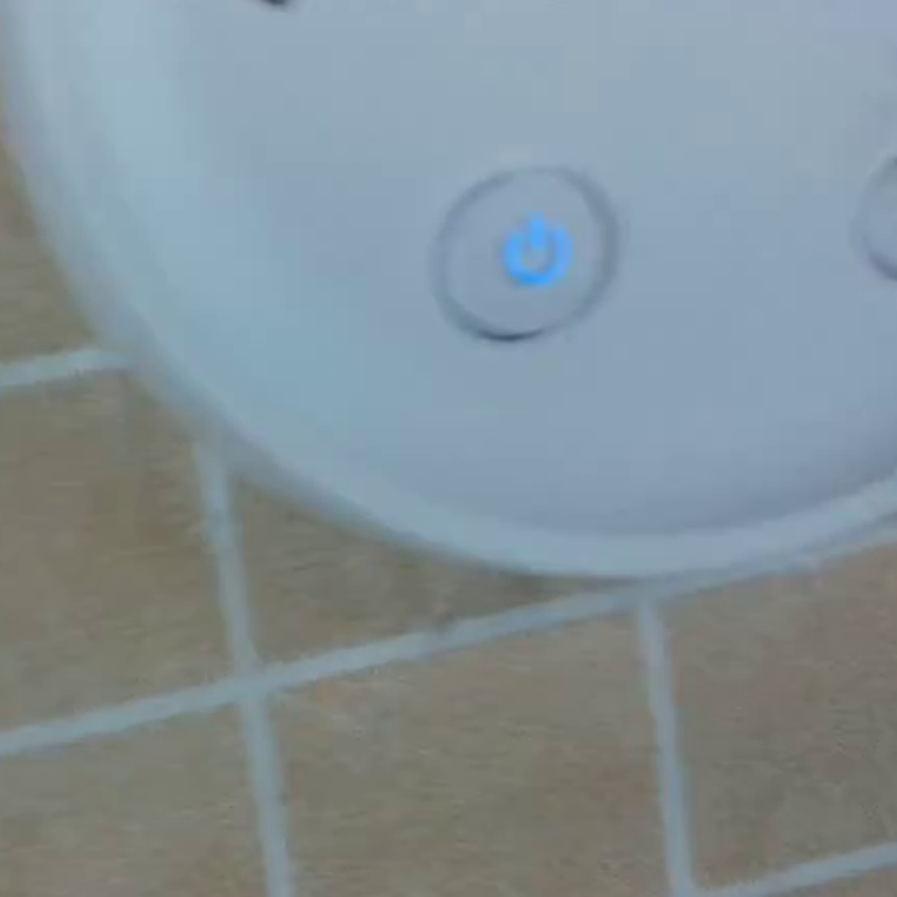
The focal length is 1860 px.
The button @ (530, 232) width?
21 mm
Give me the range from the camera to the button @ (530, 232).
Depth: 199 mm.
